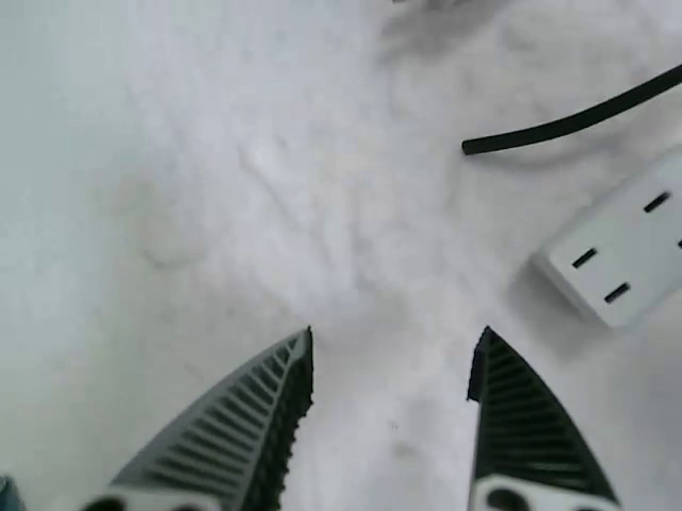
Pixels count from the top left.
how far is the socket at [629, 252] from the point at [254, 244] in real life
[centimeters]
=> ~11.1 cm.
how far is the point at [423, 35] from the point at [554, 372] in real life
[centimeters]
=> ~10.5 cm.
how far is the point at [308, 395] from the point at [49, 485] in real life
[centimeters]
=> ~13.8 cm.
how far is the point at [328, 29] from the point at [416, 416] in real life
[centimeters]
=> ~12.3 cm.
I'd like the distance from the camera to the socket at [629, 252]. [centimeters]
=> ~13.3 cm.
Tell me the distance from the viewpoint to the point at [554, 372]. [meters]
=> ~0.140 m.
